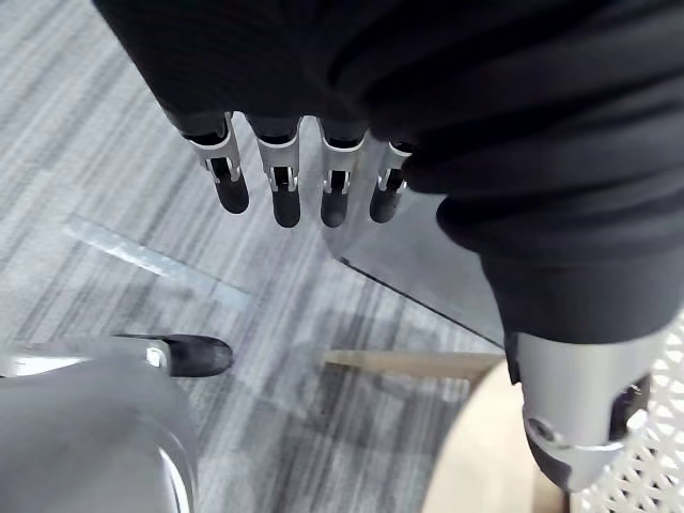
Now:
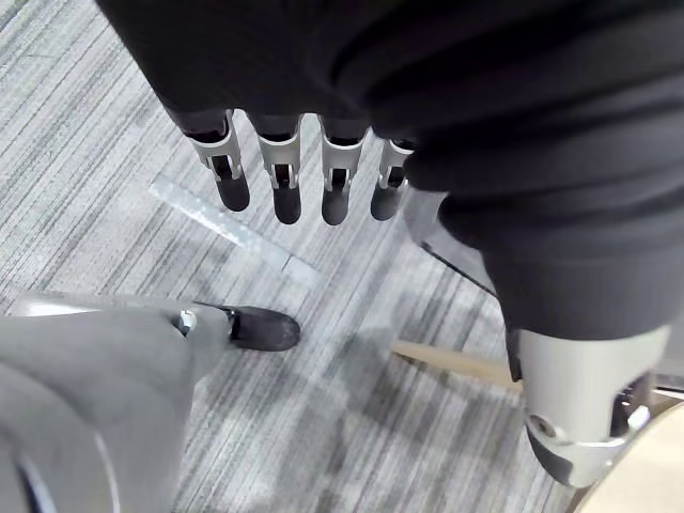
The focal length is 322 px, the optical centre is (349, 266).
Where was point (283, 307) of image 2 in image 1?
[214, 331]
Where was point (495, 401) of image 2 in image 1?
[427, 397]
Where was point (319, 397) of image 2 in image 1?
[259, 416]
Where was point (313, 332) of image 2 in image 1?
[247, 353]
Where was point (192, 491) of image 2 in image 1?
out of view
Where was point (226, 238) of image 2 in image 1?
[148, 270]
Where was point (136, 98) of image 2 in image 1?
[43, 145]
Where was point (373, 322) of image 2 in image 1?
[305, 336]
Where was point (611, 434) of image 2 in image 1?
on the gripper
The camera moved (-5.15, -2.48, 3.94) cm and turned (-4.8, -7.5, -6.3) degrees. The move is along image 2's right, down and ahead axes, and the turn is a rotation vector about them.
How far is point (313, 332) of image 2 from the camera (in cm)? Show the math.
Same point in image 1: (247, 353)
Lens distortion: small
With the camera's turn undone = (247, 353) rotated by (4.8, 7.5, 6.3) degrees = (286, 313)
Disparity in x = 286 - 313 = -27 px
Pixels from centre = 286 - 349 = -63 px
Depth = (focal length × move right - pixels from centre × move ahead) / disparity = (322 × (-5.15) - (-63) × 3.94) / (-27) = (-1658.3 - (-248.22)) / (-27) = -1410.08 / (-27) = 52.2 cm
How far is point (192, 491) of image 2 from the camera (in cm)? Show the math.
Same point in image 1: out of view, so can't triangulate
Depth by eye ≈ 44.6 cm
